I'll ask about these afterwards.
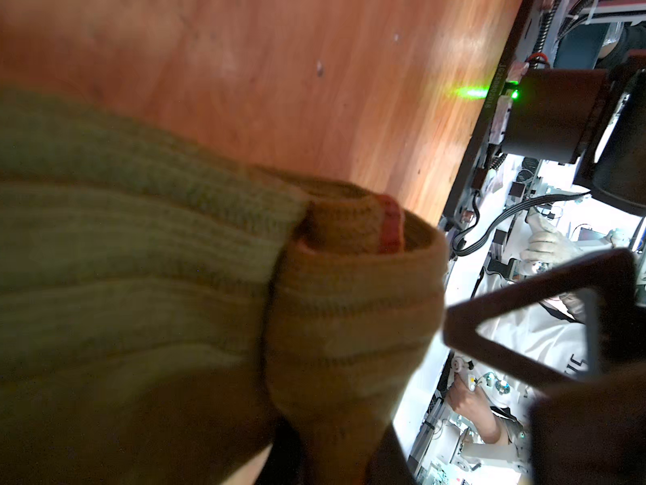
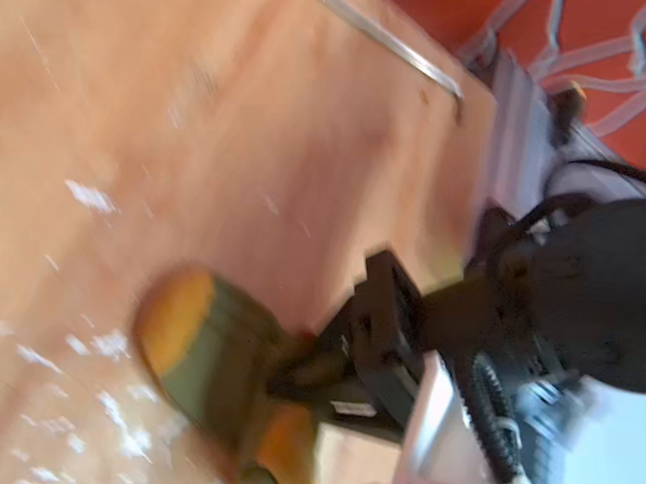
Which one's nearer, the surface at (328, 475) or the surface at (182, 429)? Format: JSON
{"estimate": "surface at (182, 429)"}
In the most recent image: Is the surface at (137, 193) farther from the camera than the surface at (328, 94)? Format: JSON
{"estimate": false}
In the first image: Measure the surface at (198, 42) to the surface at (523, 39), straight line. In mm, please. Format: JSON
{"estimate_mm": 257}
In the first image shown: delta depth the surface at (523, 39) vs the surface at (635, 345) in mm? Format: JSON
{"estimate_mm": 96}
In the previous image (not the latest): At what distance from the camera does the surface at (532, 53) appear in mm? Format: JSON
{"estimate_mm": 222}
